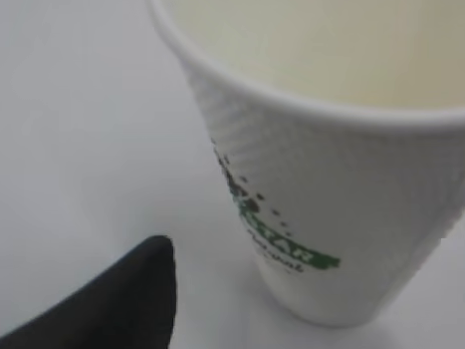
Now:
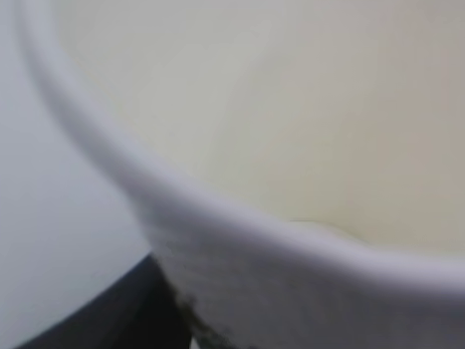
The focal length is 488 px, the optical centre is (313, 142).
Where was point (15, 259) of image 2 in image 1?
[153, 121]
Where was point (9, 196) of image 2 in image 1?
[145, 83]
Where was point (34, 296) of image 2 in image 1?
[168, 143]
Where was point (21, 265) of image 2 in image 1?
[158, 125]
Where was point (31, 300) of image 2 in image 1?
[166, 145]
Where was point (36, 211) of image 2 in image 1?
[164, 93]
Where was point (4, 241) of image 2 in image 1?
[145, 110]
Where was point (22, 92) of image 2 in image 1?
[146, 15]
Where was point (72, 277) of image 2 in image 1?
[192, 134]
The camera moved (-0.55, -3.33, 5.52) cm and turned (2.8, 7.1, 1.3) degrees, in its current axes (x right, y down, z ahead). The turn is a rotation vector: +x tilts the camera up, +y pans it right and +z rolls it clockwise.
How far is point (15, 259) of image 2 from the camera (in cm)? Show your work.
Same point in image 1: (153, 121)
Lens distortion: small
Corrected for the turn = (153, 121) rotated by (-2.8, -7.1, -1.3) degrees = (83, 149)
Shift in y = 149 - 259 = -110 px
Pixels from centre = 149 - 142 = 7 px
Depth = (focal length * move down - pixels from centre * move ahead) / shift = (488 * (-3.33) - 7 * 5.52) / (-110) = (-1625.04 - 38.64) / (-110) = -1663.68 / (-110) = 15.1 cm
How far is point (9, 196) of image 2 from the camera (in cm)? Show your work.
Same point in image 1: (145, 83)
Lens distortion: small
Corrected for the turn = (145, 83) rotated by (-2.8, -7.1, -1.3) degrees = (74, 109)
Shift in y = 109 - 196 = -87 px
Pixels from centre = 109 - 142 = -33 px
Depth = (focal length * move down - pixels from centre * move ahead) / shift = (488 * (-3.33) - (-33) * 5.52) / (-87) = (-1625.04 - (-182.16)) / (-87) = -1442.88 / (-87) = 16.6 cm
